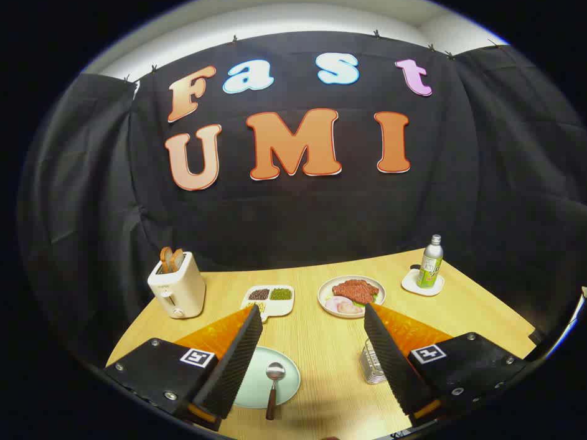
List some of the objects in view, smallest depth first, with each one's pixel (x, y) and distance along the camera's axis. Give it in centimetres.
- spoon: [275, 371]; 30.4 cm
- white toaster: [181, 293]; 43.9 cm
- green bottle: [433, 254]; 49.4 cm
- bread slice: [177, 257]; 50.5 cm
- white divided dish: [272, 308]; 51.9 cm
- round plate with food: [343, 296]; 54.8 cm
- white coaster: [409, 282]; 57.9 cm
- white divided dish: [325, 293]; 58.1 cm
- orange letter: [175, 145]; 69.3 cm
- orange letter: [314, 133]; 71.3 cm
- orange letter: [393, 160]; 75.9 cm

